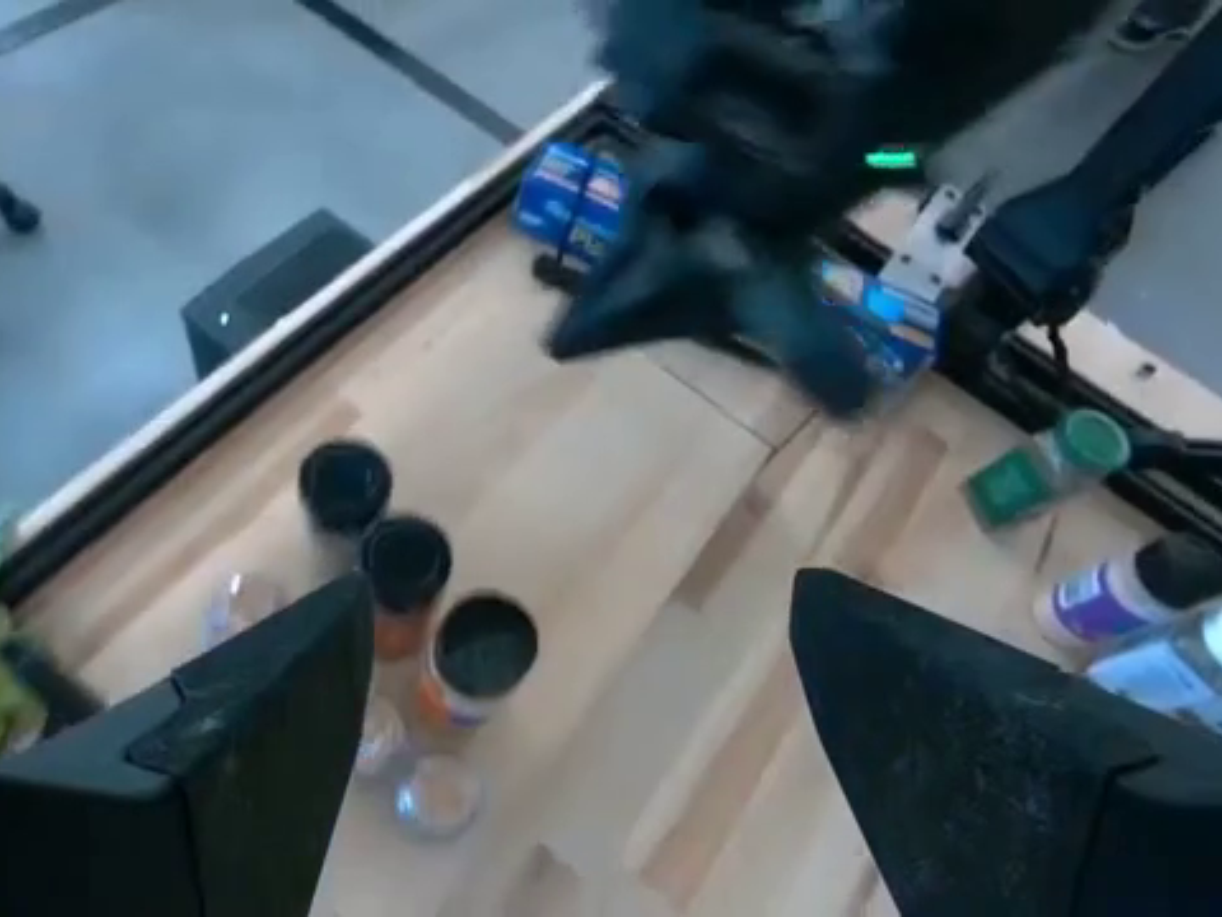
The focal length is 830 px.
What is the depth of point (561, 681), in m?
0.470
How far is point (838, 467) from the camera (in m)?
0.632
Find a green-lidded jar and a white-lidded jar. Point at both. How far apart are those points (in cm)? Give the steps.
Green-lidded jar: pixel (1075, 454), depth ~ 54.3 cm
White-lidded jar: pixel (1218, 650), depth ~ 49.5 cm
Difference across the image ~ 13.1 cm
Depth difference = 54.3 - 49.5 = 4.8 cm
Total distance = sqrt(difference across the image**2 + depth difference**2) = sqrt(13.1**2 + 4.8**2) = 14.0 cm
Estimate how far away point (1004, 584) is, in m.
0.608
